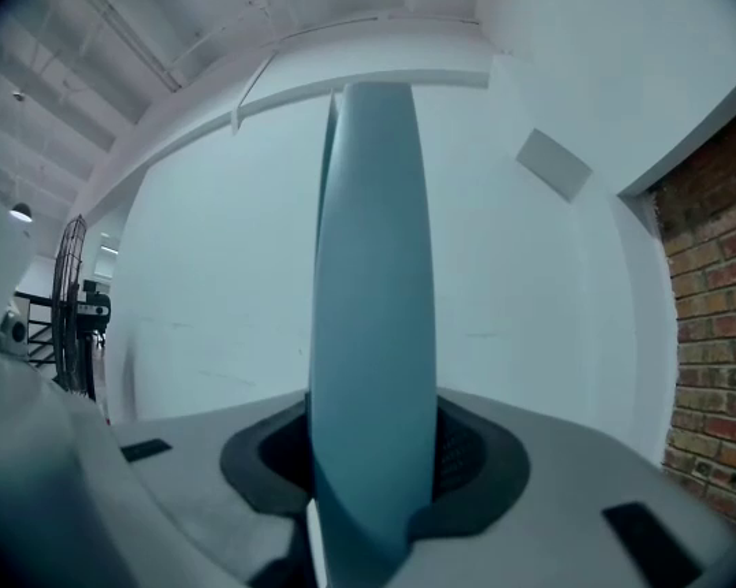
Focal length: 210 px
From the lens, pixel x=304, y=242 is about 59 cm away.
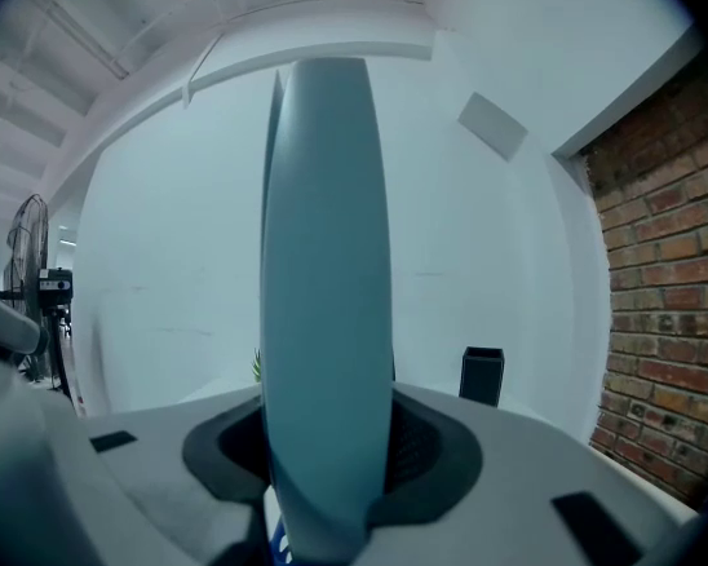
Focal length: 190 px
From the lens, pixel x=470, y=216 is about 51 cm away.
